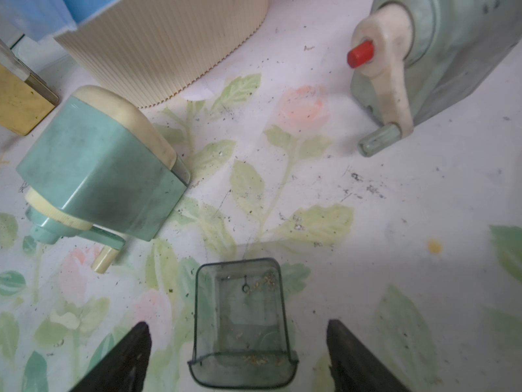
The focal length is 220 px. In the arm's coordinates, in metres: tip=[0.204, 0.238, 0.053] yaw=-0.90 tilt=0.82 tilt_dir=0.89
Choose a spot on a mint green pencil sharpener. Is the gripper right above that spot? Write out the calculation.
Mint green pencil sharpener: pixel (99, 170)
Spot straight below the gripper: (256, 316)
Error right in the image ≈ -0.066 m
Error up in the image ≈ 0.068 m
Image right, in the arm's axes = (cos(yaw), sin(yaw)) = (cos(-0.90), sin(-0.90)) = (0.622, -0.783)
Image up, in the arm's axes = (-sin(yaw), cos(yaw)) = (0.783, 0.622)
Move = error right × image right + error up × image up = -0.066 × (0.622, -0.783) + 0.068 × (0.783, 0.622) = (0.012, 0.094) m
Goal = tip + move = (0.204, 0.238) + (0.012, 0.094) = (0.216, 0.332) m
Length of the move = √(0.012² + 0.094²) = 0.095 m
Lined up (within 0.02 m)? 0.095 ≥ 0.02, so no
